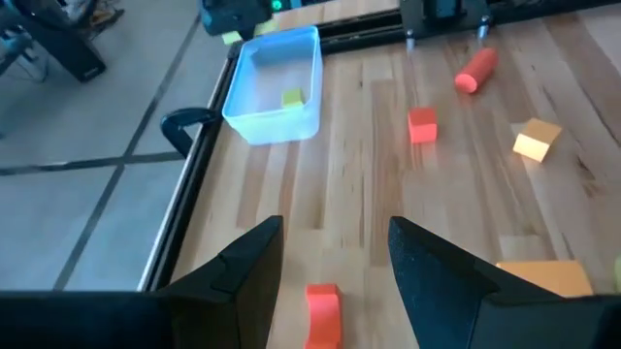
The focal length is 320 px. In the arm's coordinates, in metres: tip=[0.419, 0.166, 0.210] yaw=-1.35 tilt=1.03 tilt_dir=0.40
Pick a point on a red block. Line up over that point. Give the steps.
Red block: at (322, 312)
Going straight down, the gripper lands at: (395, 343)
Offset right in the picture ≈ -0.061 m
Offset up in the picture ≈ 0.026 m
Picture right, in the arm's axes = (cos(yaw), sin(yaw)) = (cos(-1.35), sin(-1.35)) = (0.219, -0.976)
Picture up, in the arm's axes = (-sin(yaw), cos(yaw)) = (0.976, 0.219)
Move = offset right * picture right + offset up * picture up = -0.061 * (0.219, -0.976) + 0.026 * (0.976, 0.219) = (0.012, 0.065) m
Goal = tip + move = (0.419, 0.166) + (0.012, 0.065) = (0.431, 0.231) m
Distance to move = sqrt(0.012^2 + 0.065^2) = 0.066 m
Lined up already (within 0.02 m)? 0.066 >= 0.02, so no
